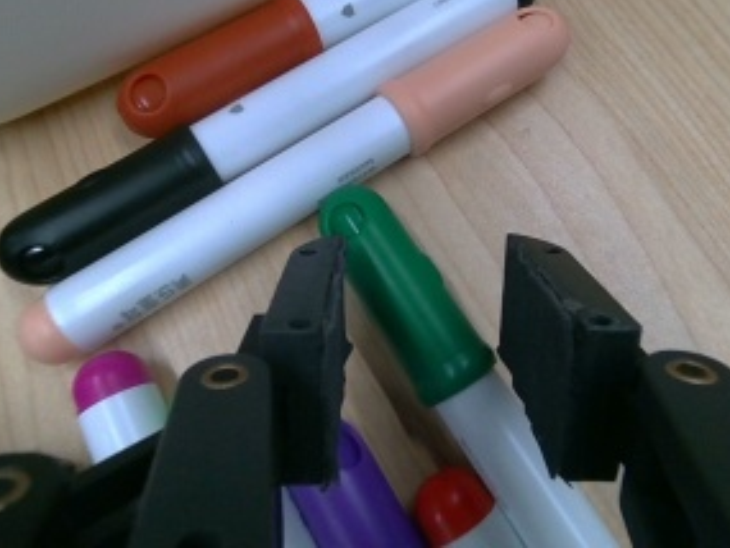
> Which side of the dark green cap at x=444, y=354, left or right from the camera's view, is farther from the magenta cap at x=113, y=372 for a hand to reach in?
right
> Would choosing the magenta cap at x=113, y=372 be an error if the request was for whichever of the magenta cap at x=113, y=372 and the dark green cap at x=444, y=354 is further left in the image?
no
